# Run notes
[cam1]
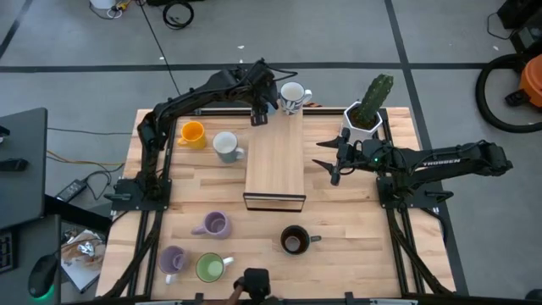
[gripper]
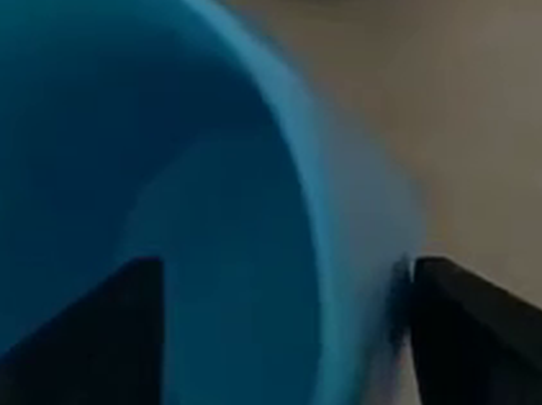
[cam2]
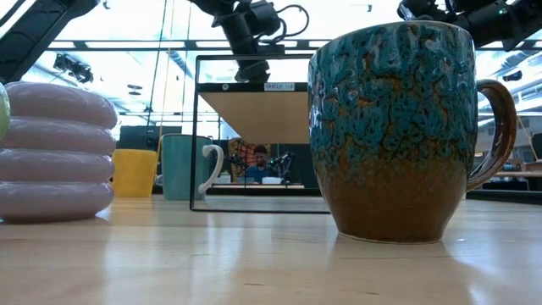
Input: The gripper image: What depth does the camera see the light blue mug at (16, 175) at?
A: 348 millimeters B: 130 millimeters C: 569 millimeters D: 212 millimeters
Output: B: 130 millimeters
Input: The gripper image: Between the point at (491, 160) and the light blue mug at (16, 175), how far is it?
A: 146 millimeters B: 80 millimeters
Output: B: 80 millimeters
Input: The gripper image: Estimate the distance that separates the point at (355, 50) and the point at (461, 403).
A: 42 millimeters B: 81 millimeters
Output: B: 81 millimeters
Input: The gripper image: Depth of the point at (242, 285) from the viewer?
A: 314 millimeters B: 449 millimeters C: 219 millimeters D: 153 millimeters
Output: D: 153 millimeters
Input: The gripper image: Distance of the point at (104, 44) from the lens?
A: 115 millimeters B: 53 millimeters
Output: A: 115 millimeters
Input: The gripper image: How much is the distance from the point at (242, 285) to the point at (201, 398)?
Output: 22 millimeters
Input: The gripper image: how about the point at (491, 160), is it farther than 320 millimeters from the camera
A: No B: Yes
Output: A: No
